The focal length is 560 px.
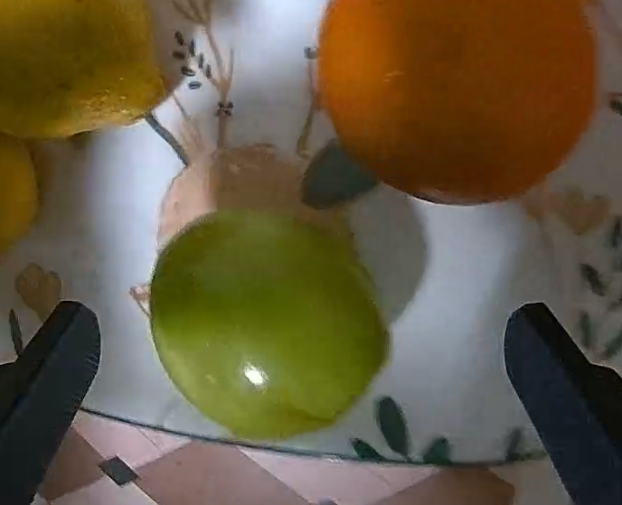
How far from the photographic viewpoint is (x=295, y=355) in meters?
0.117

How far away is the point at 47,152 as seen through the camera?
182 mm

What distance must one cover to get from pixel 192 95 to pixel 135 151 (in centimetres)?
2.7

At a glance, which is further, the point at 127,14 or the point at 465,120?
the point at 127,14

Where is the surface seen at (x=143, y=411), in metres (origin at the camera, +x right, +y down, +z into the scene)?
(-0.051, 0.051, 0.163)

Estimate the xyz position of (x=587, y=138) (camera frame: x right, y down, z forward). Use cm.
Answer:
(7.5, -2.8, 13.6)

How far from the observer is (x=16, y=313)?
188 millimetres

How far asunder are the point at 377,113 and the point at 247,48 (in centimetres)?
6.9

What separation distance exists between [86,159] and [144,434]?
0.103 metres

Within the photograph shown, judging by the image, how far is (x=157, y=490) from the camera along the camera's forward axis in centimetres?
19.9

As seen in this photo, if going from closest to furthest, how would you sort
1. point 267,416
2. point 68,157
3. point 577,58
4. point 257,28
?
point 577,58, point 267,416, point 257,28, point 68,157

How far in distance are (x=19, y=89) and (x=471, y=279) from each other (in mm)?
131

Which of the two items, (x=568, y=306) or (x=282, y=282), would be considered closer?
(x=282, y=282)

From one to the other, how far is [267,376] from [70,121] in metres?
0.085

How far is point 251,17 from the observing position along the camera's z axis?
0.156 meters

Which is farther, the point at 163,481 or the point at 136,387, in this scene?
the point at 163,481

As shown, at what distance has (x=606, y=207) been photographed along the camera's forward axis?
5.38 inches

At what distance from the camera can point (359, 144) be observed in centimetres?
11.7

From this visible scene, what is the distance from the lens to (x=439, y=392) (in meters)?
0.149

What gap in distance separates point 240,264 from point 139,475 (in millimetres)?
128

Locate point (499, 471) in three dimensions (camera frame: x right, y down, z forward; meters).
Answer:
(0.060, 0.073, 0.165)

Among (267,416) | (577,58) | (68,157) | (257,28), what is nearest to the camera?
(577,58)

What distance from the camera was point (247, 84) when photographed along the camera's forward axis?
0.160m
